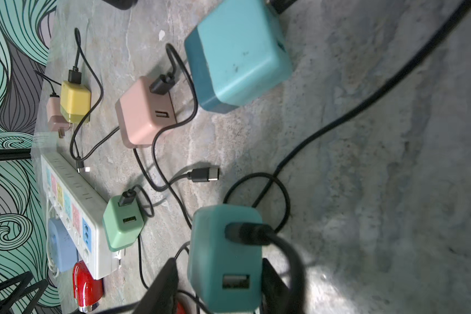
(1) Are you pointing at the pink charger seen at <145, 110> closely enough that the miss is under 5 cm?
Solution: No
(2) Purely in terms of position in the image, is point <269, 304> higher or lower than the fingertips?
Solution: In the image, point <269, 304> appears lower than the fingertips.
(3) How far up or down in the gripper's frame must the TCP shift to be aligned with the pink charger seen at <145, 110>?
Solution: The up/down offset of the pink charger seen at <145, 110> from the tool axis, in the tool frame, is 5.9 cm up.
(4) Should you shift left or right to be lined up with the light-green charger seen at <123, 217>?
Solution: It's left for the light-green charger seen at <123, 217>.
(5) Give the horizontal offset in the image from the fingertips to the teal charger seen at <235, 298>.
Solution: 0.8 cm right, more or less.
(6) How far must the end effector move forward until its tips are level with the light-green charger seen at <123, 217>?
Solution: About 8.0 cm along the axis.
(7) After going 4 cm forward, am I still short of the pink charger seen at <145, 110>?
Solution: Yes
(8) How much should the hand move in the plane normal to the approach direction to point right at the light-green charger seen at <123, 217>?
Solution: It's 9.0 cm left and 4.0 cm down in the gripper's frame.
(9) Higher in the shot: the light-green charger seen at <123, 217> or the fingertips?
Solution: In the shot, the light-green charger seen at <123, 217> appears higher than the fingertips.
